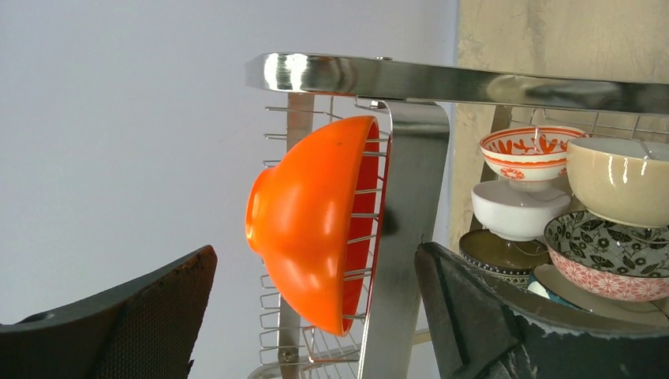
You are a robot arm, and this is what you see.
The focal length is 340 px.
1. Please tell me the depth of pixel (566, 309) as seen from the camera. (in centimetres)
Estimated at 7.9 cm.
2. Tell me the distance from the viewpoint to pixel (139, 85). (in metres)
Its depth is about 0.540 m.
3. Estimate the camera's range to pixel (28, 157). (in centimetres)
The camera is 51.5 cm from pixel (28, 157).
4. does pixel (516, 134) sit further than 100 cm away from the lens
No.
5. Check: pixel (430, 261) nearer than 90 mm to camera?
No.
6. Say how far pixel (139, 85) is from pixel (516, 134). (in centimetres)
Estimated: 57.3 cm.
